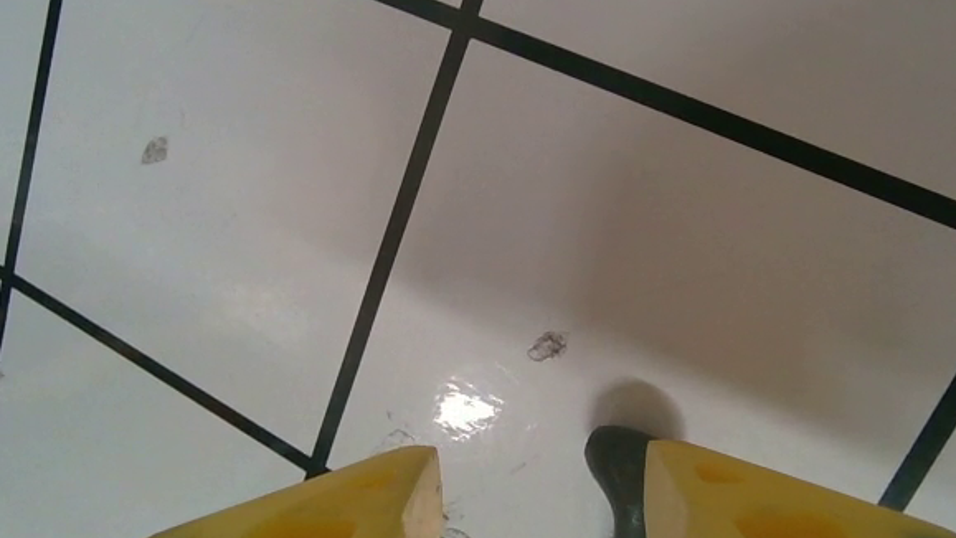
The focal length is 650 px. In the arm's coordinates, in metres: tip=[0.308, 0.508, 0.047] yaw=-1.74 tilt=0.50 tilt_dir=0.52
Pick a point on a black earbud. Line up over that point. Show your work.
Black earbud: pixel (619, 502)
Where the gripper would land: (592, 409)
Gap right in the picture ≈ 0.006 m
Gap up in the picture ≈ -0.014 m
Picture right, in the arm's axes = (cos(yaw), sin(yaw)) = (cos(-1.74), sin(-1.74)) = (-0.168, -0.986)
Picture up, in the arm's axes = (-sin(yaw), cos(yaw)) = (0.986, -0.168)
Move = gap right · picture right + gap up · picture up = 0.006 · (-0.168, -0.986) + (-0.014) · (0.986, -0.168) = (-0.015, -0.004) m
New position = tip + move = (0.308, 0.508) + (-0.015, -0.004) = (0.293, 0.504) m
Length of the move = √((-0.015)² + (-0.004)²) = 0.016 m
Lined up before the move (within 0.02 m)? 0.016 < 0.02, so yes
